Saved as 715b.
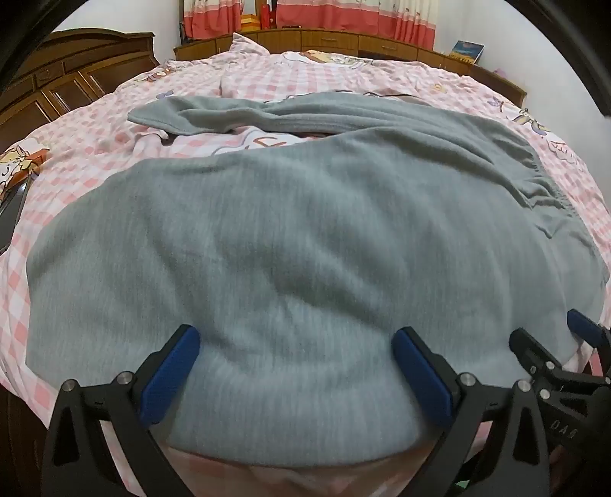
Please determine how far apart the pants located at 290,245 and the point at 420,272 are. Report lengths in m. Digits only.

0.064

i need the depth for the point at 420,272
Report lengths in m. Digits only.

0.102

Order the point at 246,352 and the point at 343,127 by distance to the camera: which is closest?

point at 246,352

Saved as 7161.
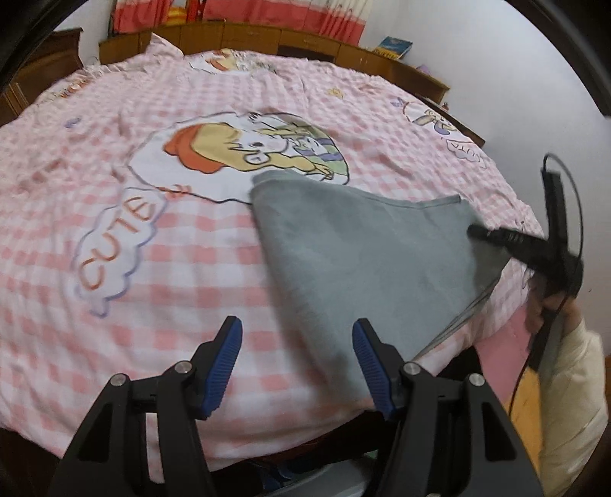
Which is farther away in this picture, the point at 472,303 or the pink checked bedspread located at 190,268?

point at 472,303

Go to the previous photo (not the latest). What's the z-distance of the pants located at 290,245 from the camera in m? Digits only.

0.104

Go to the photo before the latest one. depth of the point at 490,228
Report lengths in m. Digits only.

0.105

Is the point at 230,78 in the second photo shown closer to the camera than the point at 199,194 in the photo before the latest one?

No

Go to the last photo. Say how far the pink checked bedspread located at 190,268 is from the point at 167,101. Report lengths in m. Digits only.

0.422

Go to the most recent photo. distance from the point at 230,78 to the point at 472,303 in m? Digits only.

0.691

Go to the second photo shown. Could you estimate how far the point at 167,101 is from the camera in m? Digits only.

0.348

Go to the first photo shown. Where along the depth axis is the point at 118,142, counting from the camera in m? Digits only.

0.248

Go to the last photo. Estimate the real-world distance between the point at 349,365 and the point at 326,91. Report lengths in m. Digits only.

0.683

